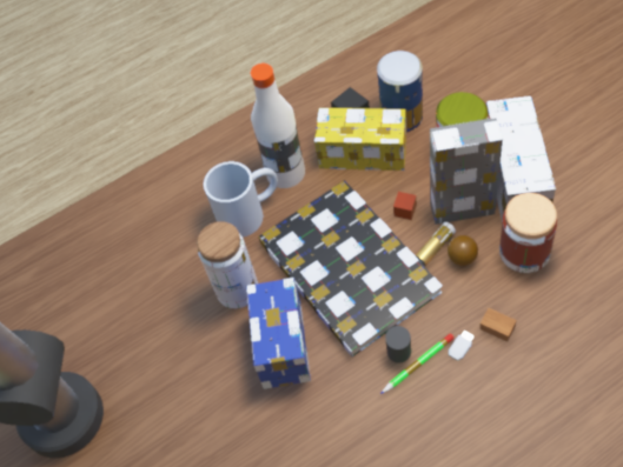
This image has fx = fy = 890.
What's the camera's distance to the cylinder at (398, 344) in centimetres? Number only.
=> 114
How far is the ball at (463, 251) located from the box at (521, 152) in centimetres? Number only.
=> 16
What is the distance between the camera and the book at (350, 267) in centimetres? Number only.
=> 123
Give me the range from the camera to the box at (521, 152). Answer in centimetres. Number only.
=> 122
What's the distance to the ball at (463, 251) from the camera position in centimetres? Number only.
=> 121
What depth does the camera see pixel (614, 51) at in centimetres? Number only.
=> 141
